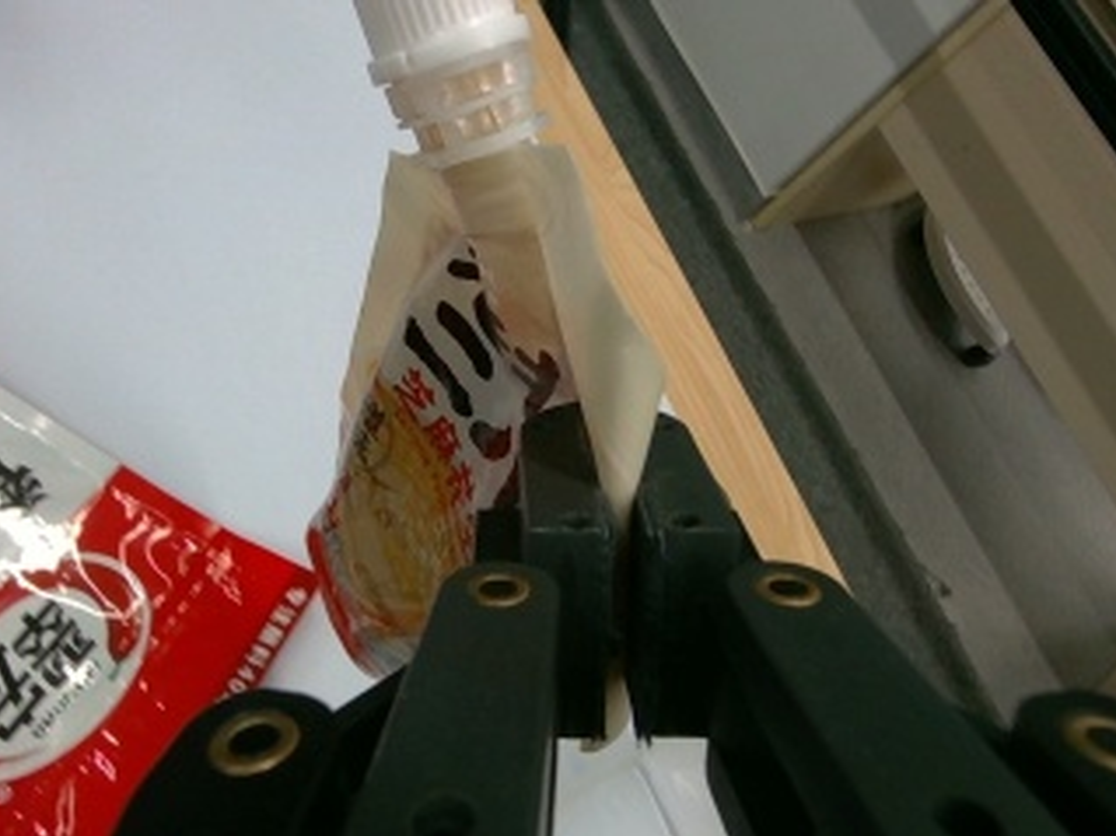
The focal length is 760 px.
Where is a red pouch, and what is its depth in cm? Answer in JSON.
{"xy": [33, 610], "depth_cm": 28.2}
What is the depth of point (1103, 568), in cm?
167.2
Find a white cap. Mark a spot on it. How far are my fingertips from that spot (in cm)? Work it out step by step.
Where the fingertips would meet: pixel (590, 463), depth ≈ 11.2 cm
White cap: pixel (411, 36), depth ≈ 8.7 cm
Forward = object depth - fingertip depth = 8.7 - 11.2 = -2.5 cm
Right of the fingertips ≈ -2.3 cm
Down from the fingertips ≈ -5.1 cm
Total distance = √(forward² + right² + down²) = √((-2.5)² + (-2.3)² + (-5.1)²) = 6.1 cm
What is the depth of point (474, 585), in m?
0.07
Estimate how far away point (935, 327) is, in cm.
175.9
